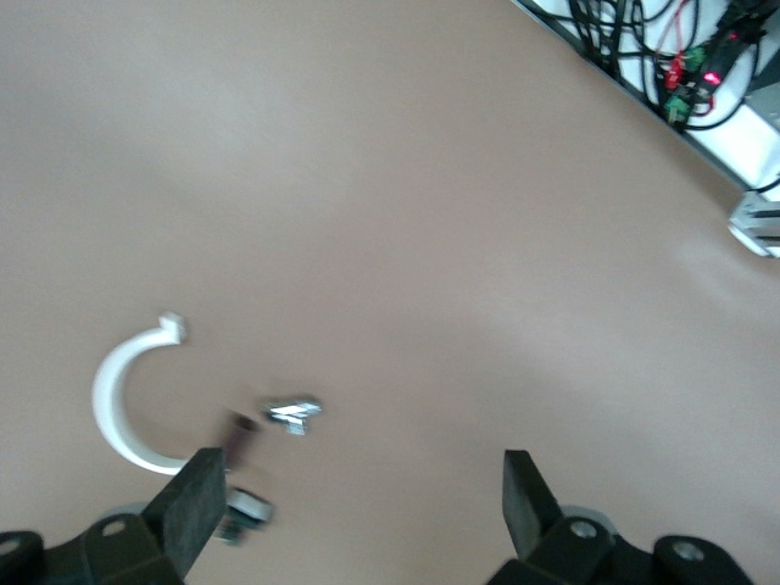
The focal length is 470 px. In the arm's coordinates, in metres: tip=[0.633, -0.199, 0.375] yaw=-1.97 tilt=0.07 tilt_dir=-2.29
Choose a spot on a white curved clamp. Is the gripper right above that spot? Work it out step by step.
White curved clamp: pixel (172, 332)
Going straight down, the gripper lands at: (363, 316)
Gap right in the picture ≈ -0.208 m
Gap up in the picture ≈ -0.009 m
Picture right, in the arm's axes = (cos(yaw), sin(yaw)) = (cos(-1.97), sin(-1.97)) = (-0.389, -0.921)
Picture up, in the arm's axes = (-sin(yaw), cos(yaw)) = (0.921, -0.389)
Move = gap right × picture right + gap up × picture up = -0.208 × (-0.389, -0.921) + (-0.009) × (0.921, -0.389) = (0.073, 0.195) m
Goal = tip + move = (0.633, -0.199) + (0.073, 0.195) = (0.706, -0.004) m
Distance to move = √(0.073² + 0.195²) = 0.208 m
Lined up (within 0.02 m)? 0.208 ≥ 0.02, so no
